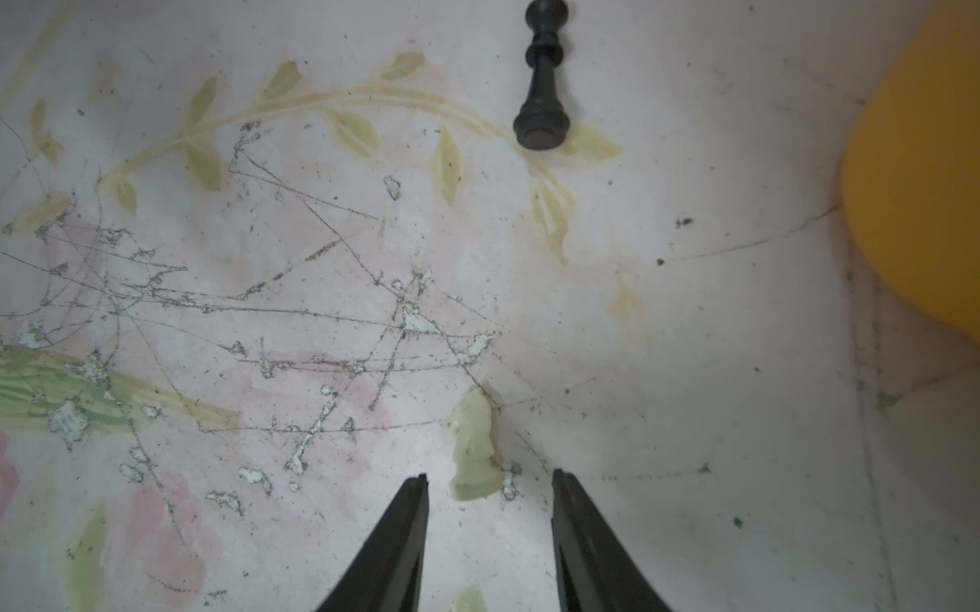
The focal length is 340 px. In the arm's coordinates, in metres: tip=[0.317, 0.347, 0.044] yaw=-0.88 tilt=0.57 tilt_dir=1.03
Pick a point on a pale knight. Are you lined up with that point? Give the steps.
Pale knight: pixel (474, 451)
Spot straight below the gripper: (499, 465)
Gap right in the image ≈ -0.008 m
Gap up in the image ≈ 0.004 m
Image right, in the arm's axes = (cos(yaw), sin(yaw)) = (cos(-0.88), sin(-0.88)) = (0.637, -0.771)
Image up, in the arm's axes = (-sin(yaw), cos(yaw)) = (0.771, 0.637)
Move = gap right × image right + gap up × image up = -0.008 × (0.637, -0.771) + 0.004 × (0.771, 0.637) = (-0.002, 0.009) m
New position = tip + move = (0.317, 0.347) + (-0.002, 0.009) = (0.315, 0.356) m
Length of the move = √((-0.002)² + 0.009²) = 0.009 m
Lined up (within 0.02 m)? 0.009 < 0.02, so yes
